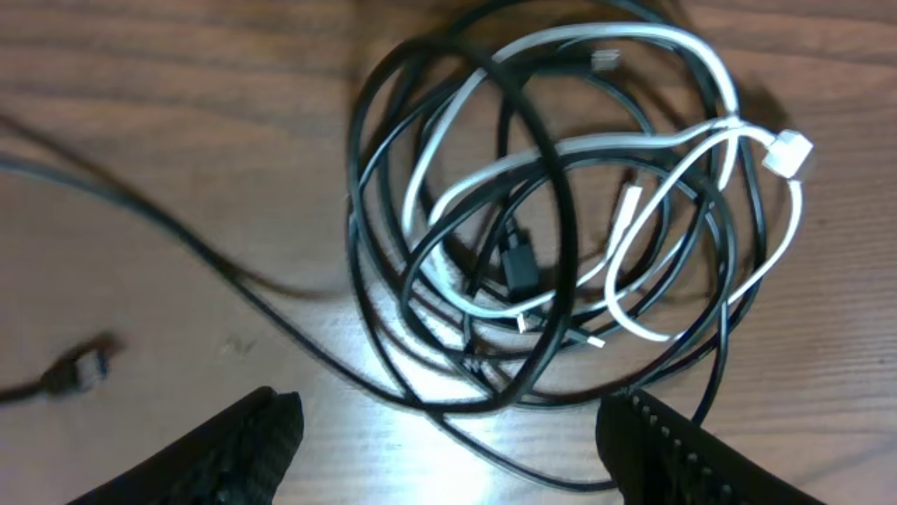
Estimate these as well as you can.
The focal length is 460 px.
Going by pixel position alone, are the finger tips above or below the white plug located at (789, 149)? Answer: In the photo, the finger tips are below the white plug located at (789, 149).
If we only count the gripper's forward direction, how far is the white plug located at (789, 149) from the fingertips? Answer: 9.5 centimeters forward.
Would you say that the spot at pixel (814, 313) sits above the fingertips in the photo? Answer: Yes.
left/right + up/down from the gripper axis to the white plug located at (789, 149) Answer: The gripper should go 12.5 centimeters right and 3.4 centimeters up.
